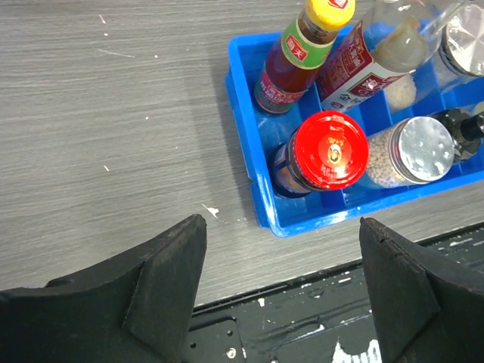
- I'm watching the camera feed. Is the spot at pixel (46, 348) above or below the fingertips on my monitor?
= Below
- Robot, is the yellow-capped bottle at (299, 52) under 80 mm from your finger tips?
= No
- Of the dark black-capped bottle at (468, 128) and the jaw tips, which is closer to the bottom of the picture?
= The jaw tips
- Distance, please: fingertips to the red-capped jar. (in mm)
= 122
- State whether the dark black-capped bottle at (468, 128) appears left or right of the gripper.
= right
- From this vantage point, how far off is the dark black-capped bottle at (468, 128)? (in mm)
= 318
